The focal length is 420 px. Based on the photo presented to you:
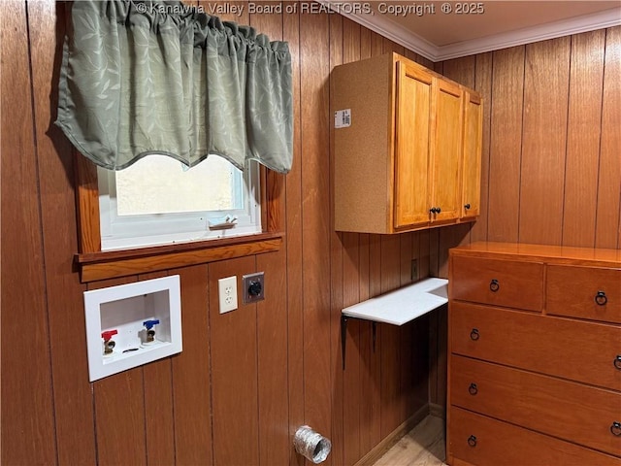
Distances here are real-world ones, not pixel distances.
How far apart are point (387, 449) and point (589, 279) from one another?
1.50m

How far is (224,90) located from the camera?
1.39 meters

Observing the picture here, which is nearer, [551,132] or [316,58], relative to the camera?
[316,58]

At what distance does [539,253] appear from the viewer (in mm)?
2074

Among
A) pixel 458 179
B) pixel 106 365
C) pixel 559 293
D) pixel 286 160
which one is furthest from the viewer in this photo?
pixel 458 179

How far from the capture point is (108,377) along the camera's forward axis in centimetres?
124

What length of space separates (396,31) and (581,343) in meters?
1.82

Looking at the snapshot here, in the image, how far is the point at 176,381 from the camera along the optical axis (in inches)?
55.6

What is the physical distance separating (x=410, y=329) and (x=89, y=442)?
1.98 meters

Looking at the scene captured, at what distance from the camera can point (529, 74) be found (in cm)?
244

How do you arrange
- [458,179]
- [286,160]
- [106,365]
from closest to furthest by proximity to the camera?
[106,365]
[286,160]
[458,179]

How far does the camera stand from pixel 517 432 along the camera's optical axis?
2.11m

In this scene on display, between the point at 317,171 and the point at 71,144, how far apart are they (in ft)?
3.42

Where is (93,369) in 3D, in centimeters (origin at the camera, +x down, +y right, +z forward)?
(39, -61, 120)

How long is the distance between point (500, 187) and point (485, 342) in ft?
3.21

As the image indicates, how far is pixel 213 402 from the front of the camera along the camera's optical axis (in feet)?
5.03

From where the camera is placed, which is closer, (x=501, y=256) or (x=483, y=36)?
(x=501, y=256)

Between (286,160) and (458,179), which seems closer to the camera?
(286,160)

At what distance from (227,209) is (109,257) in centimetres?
51

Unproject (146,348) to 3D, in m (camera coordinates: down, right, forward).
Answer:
(0.36, -0.52, 1.33)

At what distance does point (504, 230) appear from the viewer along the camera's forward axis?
2604mm

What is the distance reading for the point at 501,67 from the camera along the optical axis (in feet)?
8.31

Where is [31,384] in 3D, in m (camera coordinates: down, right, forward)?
(0.39, -0.72, 1.09)
